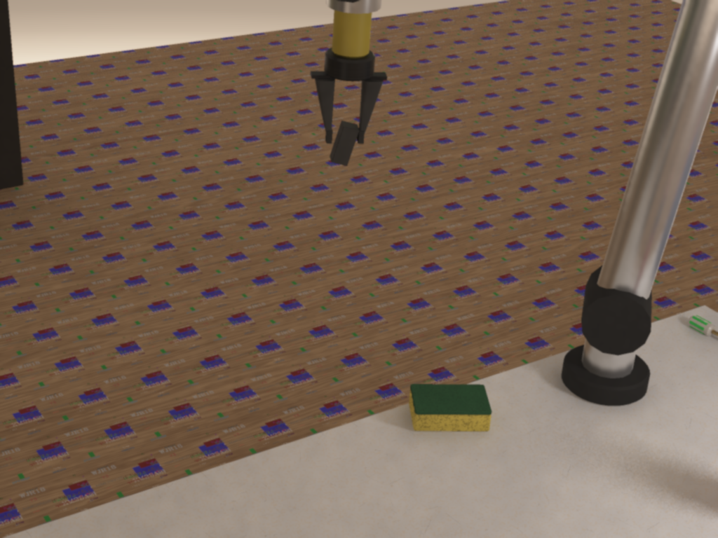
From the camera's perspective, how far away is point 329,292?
3876 mm

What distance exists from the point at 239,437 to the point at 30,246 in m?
1.299

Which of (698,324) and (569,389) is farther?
(698,324)

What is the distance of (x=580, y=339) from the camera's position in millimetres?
3700

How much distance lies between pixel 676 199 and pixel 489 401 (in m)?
0.398

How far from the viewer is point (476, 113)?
5426mm

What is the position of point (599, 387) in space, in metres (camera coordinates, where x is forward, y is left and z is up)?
(1.819, -0.367, -0.180)

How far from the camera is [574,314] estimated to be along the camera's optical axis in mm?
3838

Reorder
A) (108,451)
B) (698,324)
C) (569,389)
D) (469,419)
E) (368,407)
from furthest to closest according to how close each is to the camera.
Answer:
(368,407), (108,451), (698,324), (569,389), (469,419)

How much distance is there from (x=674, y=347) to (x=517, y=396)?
0.331m

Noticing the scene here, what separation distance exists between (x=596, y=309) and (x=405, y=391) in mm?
1660

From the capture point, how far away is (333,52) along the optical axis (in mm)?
1730

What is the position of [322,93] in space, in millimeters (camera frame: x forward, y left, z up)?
(1747, 54, 257)

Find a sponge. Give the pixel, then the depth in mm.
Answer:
(449,408), 1741 mm

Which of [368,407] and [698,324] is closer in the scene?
[698,324]

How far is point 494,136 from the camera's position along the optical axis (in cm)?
517.6

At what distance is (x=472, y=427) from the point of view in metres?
1.749

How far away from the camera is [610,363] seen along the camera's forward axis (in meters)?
1.827
